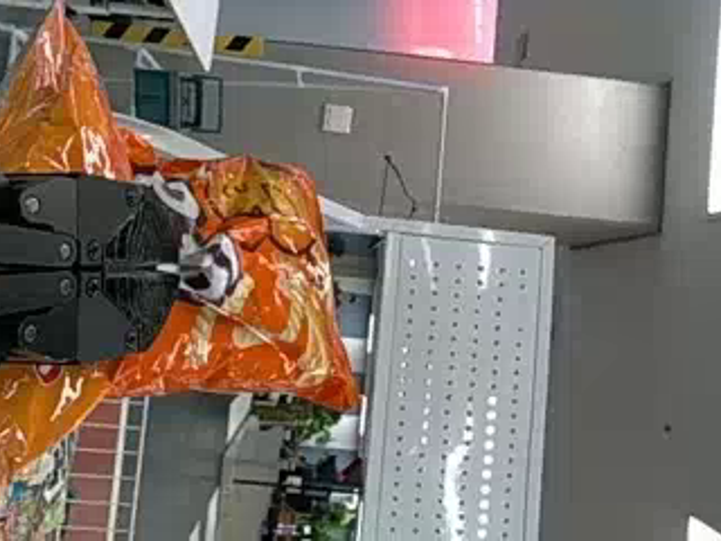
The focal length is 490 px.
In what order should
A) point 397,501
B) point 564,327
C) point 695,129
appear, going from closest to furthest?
point 397,501, point 695,129, point 564,327

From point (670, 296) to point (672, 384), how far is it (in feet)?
1.226

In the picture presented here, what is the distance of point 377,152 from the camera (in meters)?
2.211

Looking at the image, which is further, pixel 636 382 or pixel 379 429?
pixel 636 382

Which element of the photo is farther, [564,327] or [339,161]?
[564,327]

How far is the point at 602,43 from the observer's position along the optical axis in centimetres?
297.2

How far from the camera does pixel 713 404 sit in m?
1.856

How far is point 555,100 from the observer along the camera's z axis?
89.74 inches

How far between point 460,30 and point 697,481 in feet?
7.160

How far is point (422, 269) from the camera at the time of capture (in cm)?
55.0

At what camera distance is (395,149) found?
2216mm

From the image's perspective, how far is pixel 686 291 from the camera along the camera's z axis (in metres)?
2.065

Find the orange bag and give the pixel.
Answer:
(276,327)

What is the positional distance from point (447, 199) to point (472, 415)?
5.787ft

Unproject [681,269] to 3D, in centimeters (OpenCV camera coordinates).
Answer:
(136.4, -0.5, 211.0)

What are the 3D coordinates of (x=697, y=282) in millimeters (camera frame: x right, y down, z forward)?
(1359, 50, 2006)

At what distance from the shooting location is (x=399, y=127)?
221.7 cm

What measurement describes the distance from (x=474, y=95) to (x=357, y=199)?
727 millimetres
